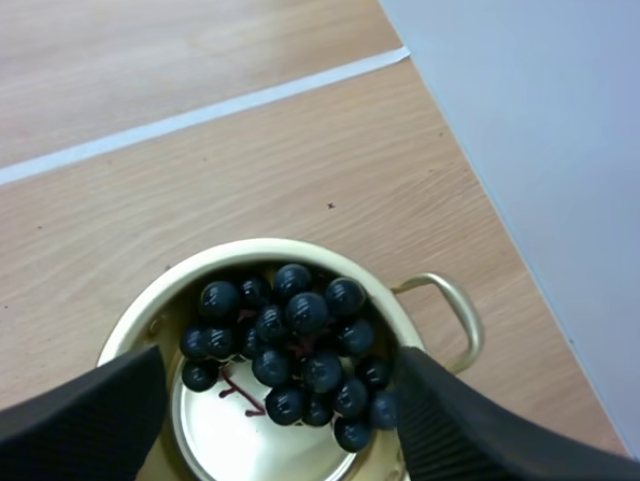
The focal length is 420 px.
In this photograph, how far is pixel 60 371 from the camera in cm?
26.0

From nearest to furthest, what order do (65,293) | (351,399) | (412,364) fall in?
(412,364)
(351,399)
(65,293)

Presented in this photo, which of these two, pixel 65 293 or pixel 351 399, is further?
pixel 65 293

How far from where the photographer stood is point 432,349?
279 millimetres

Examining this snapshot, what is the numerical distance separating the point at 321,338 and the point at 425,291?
0.109m

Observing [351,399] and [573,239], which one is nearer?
[351,399]

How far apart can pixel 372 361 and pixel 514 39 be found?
0.202 metres

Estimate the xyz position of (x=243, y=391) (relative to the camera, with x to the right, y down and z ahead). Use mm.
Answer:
(-48, 94, 258)

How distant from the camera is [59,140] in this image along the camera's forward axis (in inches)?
12.14

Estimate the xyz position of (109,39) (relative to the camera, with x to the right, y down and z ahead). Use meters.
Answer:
(-0.169, -0.162, 0.338)

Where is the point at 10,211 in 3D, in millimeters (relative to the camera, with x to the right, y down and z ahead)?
(-214, -20, 289)

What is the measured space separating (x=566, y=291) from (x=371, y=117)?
7.48 inches

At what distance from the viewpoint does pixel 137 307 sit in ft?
0.673

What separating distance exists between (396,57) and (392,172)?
0.109 meters

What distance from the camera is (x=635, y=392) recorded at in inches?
9.56

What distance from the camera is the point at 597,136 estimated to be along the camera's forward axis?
0.211 metres

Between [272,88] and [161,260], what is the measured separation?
6.30 inches

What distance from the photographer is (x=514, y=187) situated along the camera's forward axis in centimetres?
28.7

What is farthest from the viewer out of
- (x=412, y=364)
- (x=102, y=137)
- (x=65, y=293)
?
(x=102, y=137)

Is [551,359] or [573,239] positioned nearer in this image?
[573,239]

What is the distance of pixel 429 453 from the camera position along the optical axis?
0.086 meters

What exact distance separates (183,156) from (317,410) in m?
0.207

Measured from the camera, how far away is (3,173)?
29.7 cm
